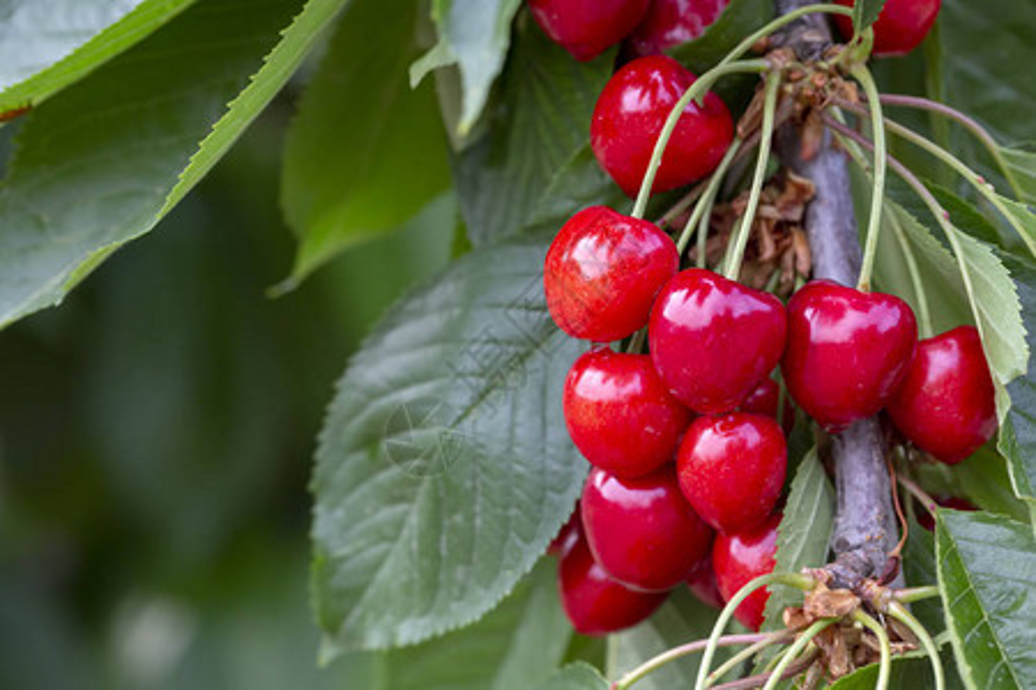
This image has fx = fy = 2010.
Distance of the green leaf at (443, 456) from the lens? Give it in cm. Digits only.
=> 37.7
Distance of the red cherry at (846, 350) from the lens? Give it in cm. Digits only.
=> 31.6
Distance of the spot at pixel (360, 454) from the lens? Give it in cm. Digits only.
=> 38.9
Distance of the spot at pixel (362, 189) from the lens? Give it in cm. Digits only.
=> 44.8
